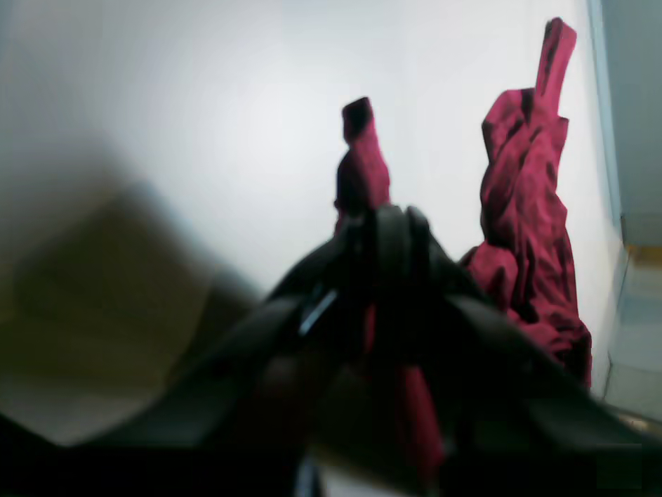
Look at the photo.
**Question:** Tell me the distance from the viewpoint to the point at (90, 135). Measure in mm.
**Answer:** 152

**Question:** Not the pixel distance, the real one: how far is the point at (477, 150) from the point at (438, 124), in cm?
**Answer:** 6.4

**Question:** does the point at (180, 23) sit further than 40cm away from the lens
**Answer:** nope

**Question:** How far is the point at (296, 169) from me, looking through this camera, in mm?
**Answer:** 210

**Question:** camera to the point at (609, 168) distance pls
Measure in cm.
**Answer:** 65.0

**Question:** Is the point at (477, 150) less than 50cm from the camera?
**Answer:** yep

